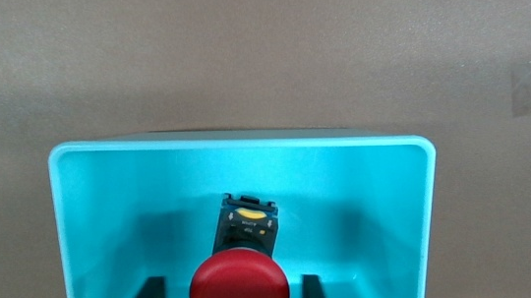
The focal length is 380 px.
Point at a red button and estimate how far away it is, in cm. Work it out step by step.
Location: (240, 289)
Endpoints: (190, 295), (288, 295)
Apparent span = 288 - 190 = 98 px
Real span ≈ 3.7 cm
Depth = focal length * real span / apparent span = 380 * 3.7 / 98 = 14.3 cm
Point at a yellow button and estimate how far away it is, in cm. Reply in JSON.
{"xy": [251, 214], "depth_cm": 17.5}
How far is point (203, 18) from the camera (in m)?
0.195
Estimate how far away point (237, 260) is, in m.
0.140
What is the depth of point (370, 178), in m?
0.194
